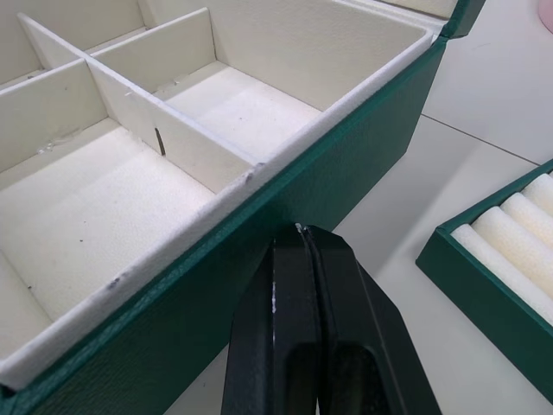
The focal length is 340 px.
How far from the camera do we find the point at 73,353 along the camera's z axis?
2.37 inches

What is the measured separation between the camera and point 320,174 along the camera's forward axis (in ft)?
0.319

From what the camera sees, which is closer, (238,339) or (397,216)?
(238,339)

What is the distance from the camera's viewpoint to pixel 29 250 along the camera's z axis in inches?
5.44

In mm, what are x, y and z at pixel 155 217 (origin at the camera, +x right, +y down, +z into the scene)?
(-52, 5, 147)

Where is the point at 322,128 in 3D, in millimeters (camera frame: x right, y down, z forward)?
(13, -21, 91)

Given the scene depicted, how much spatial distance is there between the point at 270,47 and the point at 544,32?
0.222 meters

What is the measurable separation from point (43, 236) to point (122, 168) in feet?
0.149

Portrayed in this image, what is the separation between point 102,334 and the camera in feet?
0.205

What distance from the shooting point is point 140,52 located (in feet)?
0.604

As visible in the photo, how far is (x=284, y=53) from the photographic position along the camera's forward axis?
7.16 inches

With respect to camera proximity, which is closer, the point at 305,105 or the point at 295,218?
the point at 295,218

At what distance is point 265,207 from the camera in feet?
0.266

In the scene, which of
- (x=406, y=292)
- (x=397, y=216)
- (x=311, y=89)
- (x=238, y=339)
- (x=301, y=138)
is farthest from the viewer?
(x=311, y=89)

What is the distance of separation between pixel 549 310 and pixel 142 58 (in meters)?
0.212

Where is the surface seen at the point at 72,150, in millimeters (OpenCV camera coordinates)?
(-105, -29, 174)

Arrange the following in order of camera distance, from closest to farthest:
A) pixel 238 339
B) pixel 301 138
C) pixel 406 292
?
pixel 238 339 < pixel 301 138 < pixel 406 292

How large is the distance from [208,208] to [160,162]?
0.350 ft

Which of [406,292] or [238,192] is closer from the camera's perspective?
[238,192]

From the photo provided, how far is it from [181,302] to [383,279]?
8.5 cm

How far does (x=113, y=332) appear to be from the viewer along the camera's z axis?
0.063m

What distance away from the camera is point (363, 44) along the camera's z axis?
148mm

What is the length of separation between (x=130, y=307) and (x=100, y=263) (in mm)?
80
